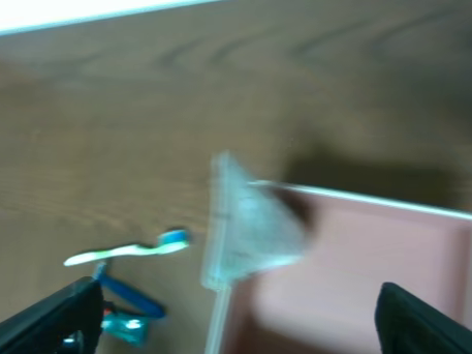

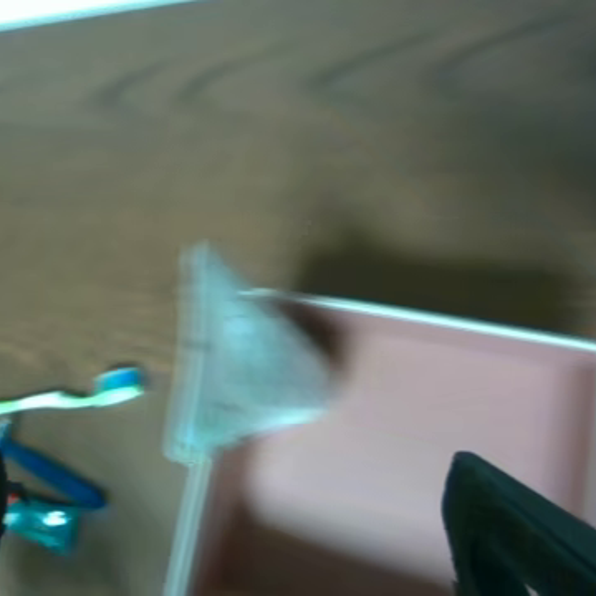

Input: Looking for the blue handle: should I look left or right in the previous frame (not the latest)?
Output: left
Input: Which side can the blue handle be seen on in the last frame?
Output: left
